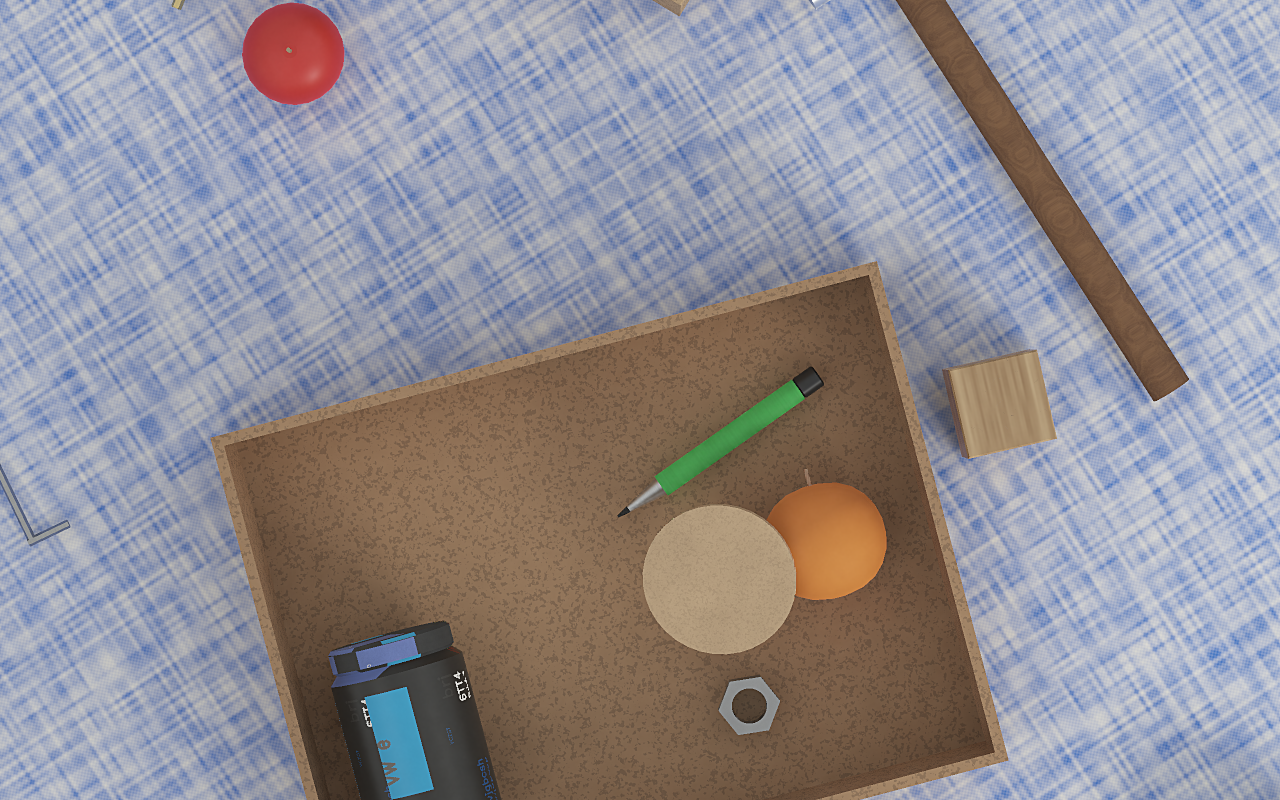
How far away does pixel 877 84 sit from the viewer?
8.611 ft

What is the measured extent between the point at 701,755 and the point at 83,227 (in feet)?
1.592

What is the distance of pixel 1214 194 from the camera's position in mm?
2626

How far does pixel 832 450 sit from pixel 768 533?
0.094 metres

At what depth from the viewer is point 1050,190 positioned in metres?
2.600

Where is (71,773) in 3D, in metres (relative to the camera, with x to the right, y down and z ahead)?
(-0.340, 0.223, 2.631)

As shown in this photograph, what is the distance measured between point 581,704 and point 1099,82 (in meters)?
0.483

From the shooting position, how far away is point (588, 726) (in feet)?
8.621

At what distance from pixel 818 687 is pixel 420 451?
0.906ft

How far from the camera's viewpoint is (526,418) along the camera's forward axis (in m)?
2.625

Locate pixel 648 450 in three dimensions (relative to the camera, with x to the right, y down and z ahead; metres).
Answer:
(0.005, 0.030, 2.625)

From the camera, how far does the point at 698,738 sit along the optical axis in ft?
8.622

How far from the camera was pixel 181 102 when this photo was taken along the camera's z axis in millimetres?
2625

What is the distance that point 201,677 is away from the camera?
2.630 meters
